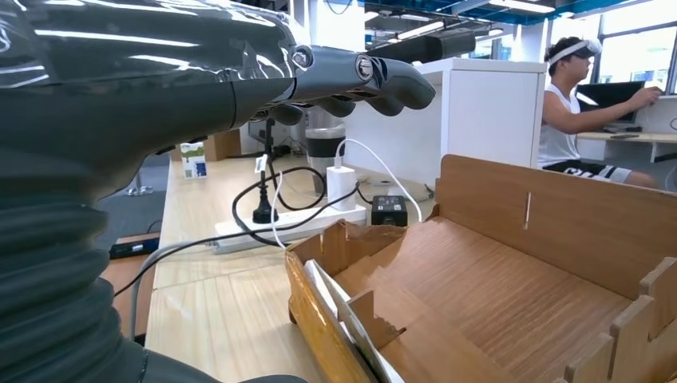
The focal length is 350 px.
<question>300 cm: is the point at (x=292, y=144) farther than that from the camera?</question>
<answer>No.</answer>
